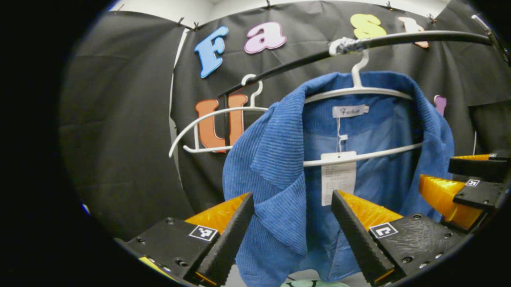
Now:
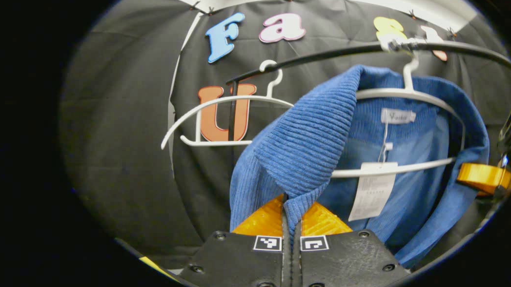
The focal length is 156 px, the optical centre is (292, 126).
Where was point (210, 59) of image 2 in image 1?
[202, 74]
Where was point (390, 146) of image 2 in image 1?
[345, 137]
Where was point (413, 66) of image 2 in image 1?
[361, 64]
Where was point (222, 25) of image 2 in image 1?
[208, 40]
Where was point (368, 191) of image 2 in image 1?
[332, 177]
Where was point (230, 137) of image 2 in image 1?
[226, 144]
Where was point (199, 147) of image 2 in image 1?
[200, 154]
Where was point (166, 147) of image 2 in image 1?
[172, 160]
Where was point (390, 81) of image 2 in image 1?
[338, 82]
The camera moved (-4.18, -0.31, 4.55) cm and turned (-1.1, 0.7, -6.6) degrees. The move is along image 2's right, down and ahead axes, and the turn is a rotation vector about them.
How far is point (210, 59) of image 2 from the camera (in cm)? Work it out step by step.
Match in image 1: (202, 74)
Lens distortion: too large to triangulate
Depth ≈ 62.8 cm
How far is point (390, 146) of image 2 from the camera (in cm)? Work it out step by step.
Match in image 1: (345, 137)
Lens distortion: too large to triangulate
Depth ≈ 14.2 cm
